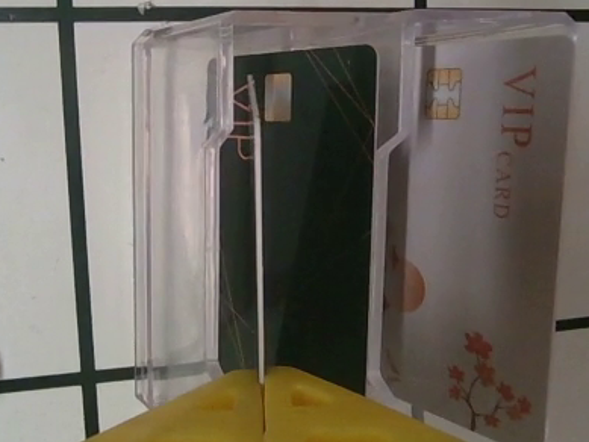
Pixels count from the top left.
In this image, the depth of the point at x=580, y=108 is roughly 193 mm.
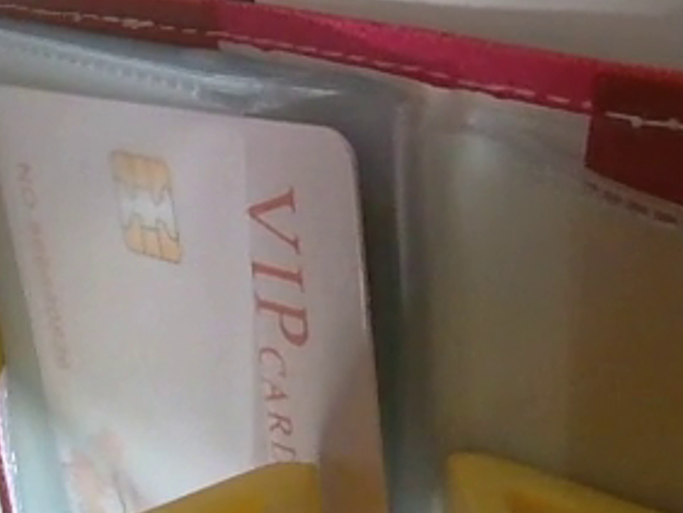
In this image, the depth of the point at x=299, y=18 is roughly 88 mm.
